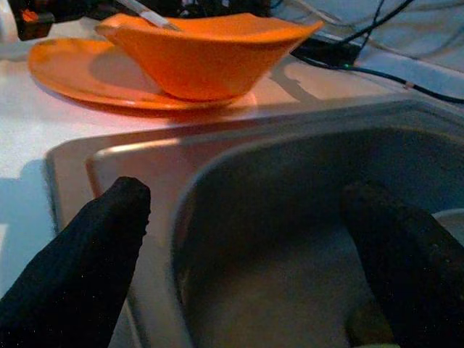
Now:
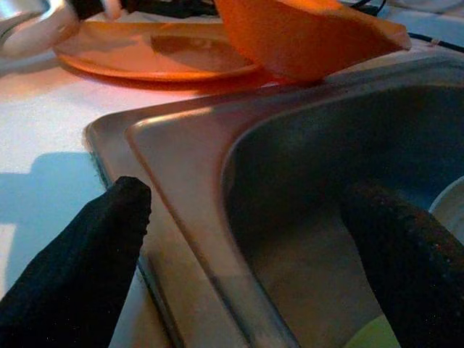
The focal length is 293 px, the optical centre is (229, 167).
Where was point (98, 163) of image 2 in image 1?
[51, 192]
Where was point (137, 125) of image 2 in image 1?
[99, 153]
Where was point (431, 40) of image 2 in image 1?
[405, 82]
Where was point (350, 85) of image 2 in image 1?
[324, 122]
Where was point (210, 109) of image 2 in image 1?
[179, 140]
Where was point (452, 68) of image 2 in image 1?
[423, 111]
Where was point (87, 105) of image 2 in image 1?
[54, 127]
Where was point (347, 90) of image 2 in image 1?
[320, 127]
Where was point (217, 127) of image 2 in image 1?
[182, 159]
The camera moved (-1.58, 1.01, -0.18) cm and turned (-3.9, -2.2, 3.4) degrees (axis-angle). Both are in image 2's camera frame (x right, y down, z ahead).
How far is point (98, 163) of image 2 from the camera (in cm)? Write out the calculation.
Match in image 1: (51, 192)
Lens distortion: small
Corrected for the turn = (51, 192) rotated by (3.9, 2.2, -3.4) degrees = (68, 182)
Disparity in x = 68 - 98 = -30 px
Pixels from centre = 68 - 229 = -161 px
Depth = (focal length * move right - pixels from centre * move ahead) / disparity = (293 * (-1.58) - (-161) * (-0.18)) / (-30) = (-462.94 - 28.98) / (-30) = -491.92 / (-30) = 16.4 cm
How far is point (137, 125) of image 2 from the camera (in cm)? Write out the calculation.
Match in image 1: (99, 153)
Lens distortion: small
Corrected for the turn = (99, 153) rotated by (3.9, 2.2, -3.4) degrees = (110, 141)
Disparity in x = 110 - 137 = -27 px
Pixels from centre = 110 - 229 = -119 px
Depth = (focal length * move right - pixels from centre * move ahead) / disparity = (293 * (-1.58) - (-119) * (-0.18)) / (-27) = (-462.94 - 21.42) / (-27) = -484.36 / (-27) = 17.9 cm
